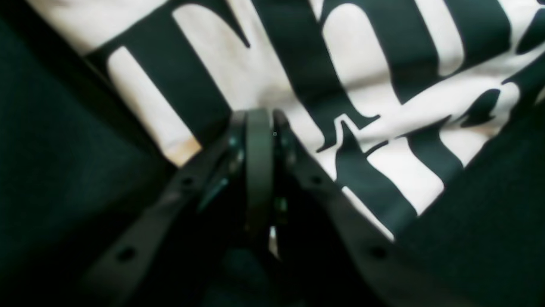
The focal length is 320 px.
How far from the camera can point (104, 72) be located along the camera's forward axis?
106mm

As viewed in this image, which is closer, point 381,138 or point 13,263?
point 13,263

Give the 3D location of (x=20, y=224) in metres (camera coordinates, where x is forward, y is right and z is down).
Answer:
(0.105, -0.085, 0.024)

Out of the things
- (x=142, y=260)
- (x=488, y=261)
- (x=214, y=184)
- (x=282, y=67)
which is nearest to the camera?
(x=142, y=260)

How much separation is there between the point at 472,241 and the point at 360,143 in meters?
0.089

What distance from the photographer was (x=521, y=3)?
147 mm

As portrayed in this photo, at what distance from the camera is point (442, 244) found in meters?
0.171

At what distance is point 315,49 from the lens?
0.422 ft

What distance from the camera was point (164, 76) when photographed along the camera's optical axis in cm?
11.1

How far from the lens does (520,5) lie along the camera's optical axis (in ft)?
0.482

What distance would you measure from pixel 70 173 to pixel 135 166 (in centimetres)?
2.2

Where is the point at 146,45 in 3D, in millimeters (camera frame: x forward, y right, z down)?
(108, -43, -37)

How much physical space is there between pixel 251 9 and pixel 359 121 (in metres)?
0.065

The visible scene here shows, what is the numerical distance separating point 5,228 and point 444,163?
18.1 centimetres

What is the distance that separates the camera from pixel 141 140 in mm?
115

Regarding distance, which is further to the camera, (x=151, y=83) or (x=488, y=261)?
(x=488, y=261)

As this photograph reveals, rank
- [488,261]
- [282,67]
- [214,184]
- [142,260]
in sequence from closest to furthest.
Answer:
[142,260] < [214,184] < [282,67] < [488,261]

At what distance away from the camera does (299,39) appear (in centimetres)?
12.6

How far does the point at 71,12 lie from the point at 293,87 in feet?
0.267

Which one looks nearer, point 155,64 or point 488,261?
point 155,64

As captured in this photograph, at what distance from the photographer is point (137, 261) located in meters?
0.060

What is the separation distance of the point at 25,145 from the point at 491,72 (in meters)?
0.198

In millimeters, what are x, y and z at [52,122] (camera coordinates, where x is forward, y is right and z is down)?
(105, -74, -11)
